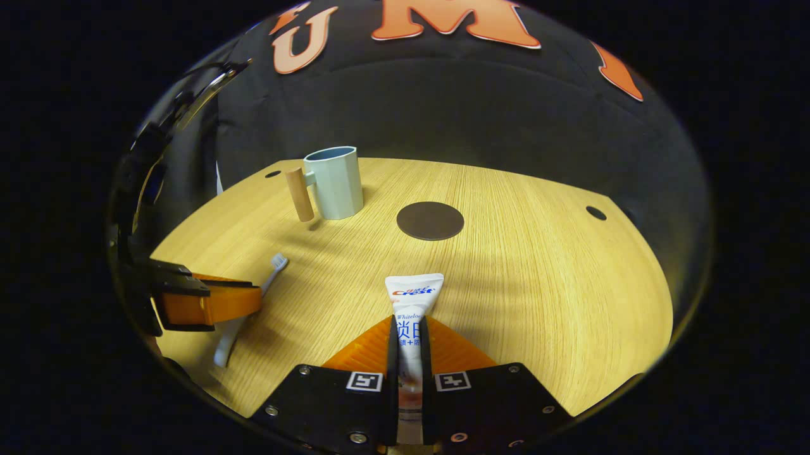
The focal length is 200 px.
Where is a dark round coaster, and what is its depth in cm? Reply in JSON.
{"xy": [431, 220], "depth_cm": 26.6}
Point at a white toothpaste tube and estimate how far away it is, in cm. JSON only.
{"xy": [412, 296], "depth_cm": 15.4}
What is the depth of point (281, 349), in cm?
12.6
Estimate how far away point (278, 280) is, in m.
0.190
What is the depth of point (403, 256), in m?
0.217
